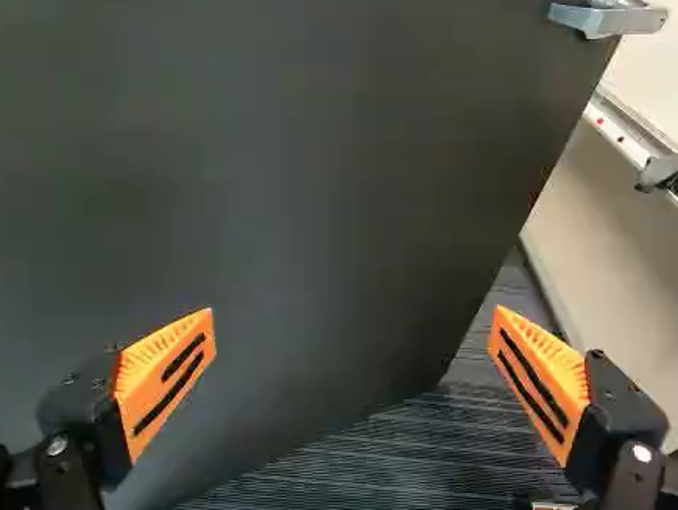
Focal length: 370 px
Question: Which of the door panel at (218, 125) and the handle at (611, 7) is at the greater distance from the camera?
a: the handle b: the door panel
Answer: a

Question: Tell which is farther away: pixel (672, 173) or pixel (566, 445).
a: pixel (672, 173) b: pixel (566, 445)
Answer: a

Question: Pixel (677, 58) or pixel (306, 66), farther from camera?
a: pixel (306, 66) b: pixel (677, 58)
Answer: b

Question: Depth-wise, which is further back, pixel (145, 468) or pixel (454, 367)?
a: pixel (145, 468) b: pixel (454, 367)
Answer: b

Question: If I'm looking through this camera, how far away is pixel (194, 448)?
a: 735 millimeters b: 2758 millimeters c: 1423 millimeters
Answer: a

